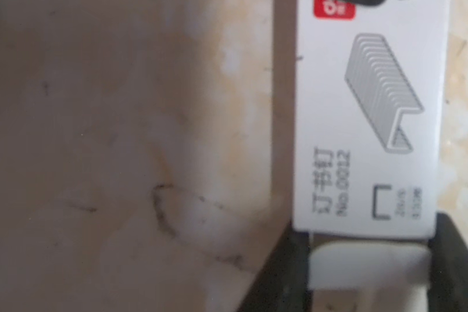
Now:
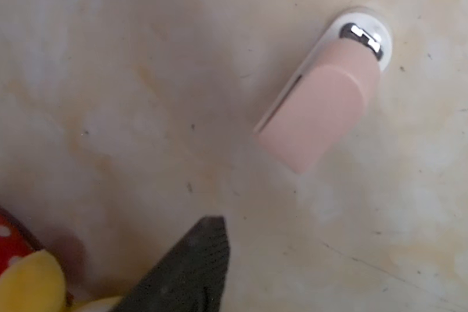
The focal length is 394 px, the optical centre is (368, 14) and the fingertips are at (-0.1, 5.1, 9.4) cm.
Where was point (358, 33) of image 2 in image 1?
out of view
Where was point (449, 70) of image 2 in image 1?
[70, 124]
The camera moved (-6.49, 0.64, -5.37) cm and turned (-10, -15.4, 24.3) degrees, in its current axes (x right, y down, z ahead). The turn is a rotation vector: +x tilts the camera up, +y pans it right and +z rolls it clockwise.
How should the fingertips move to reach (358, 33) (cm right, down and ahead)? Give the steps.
Same point in image 1: out of view, so can't triangulate
Estimated depth ≈ 15.4 cm
Right of the camera = (x - centre x) · depth / focal length = (358 - 368) · 15.4 / 394 = -0.4 cm
Down from the camera = (y - centre y) · depth / focal length = (33 - 14) · 15.4 / 394 = 0.7 cm
From the fingertips = (right, down, depth) - fingertips = (-0.4, 0.7, 15.4) - (-0.1, 5.1, 9.4) = (-0.3, -4.4, 6.0) cm
Between the fingers? no
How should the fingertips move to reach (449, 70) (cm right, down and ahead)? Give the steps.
Same point in image 1: (70, 124)
Lens distortion: small
Corrected for the turn = (70, 124) rotated by (10, 15.4, -24.3) degrees = (262, 118)
Parallax in x = 262 - 449 = -187 px
Pixels from centre = 262 - 368 = -106 px
Depth = (focal length · move right - pixels from centre · move ahead) / parallax = (394 · (-6.49) - (-106) · (-5.37)) / (-187) = (-2557.06 - 569.22) / (-187) = -3126.28 / (-187) = 16.7 cm
Right of the camera ≈ 3.4 cm
Down from the camera ≈ 2.2 cm
From the fingertips = (right, down, depth) - fingertips = (3.4, 2.2, 16.7) - (-0.1, 5.1, 9.4) = (3.5, -2.9, 7.3) cm
Between the fingers? no
